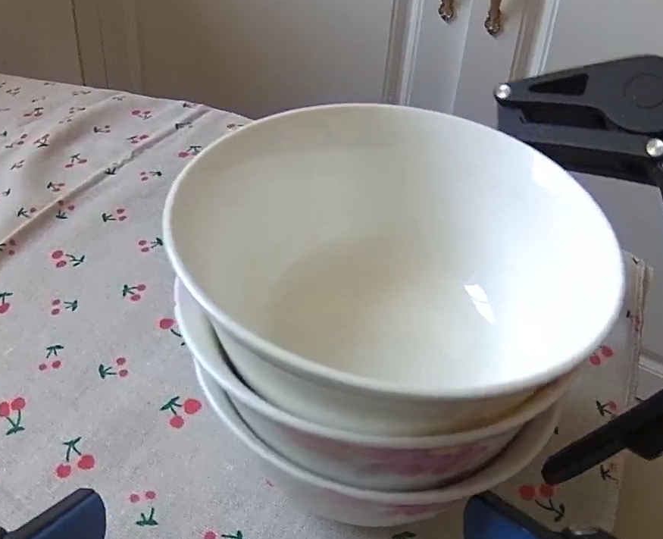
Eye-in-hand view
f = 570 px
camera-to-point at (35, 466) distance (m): 0.169
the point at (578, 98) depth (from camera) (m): 0.203
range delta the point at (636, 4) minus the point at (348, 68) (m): -0.222
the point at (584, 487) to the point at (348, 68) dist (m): 0.645
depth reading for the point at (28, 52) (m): 0.768
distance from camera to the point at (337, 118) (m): 0.172
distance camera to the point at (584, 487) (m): 0.181
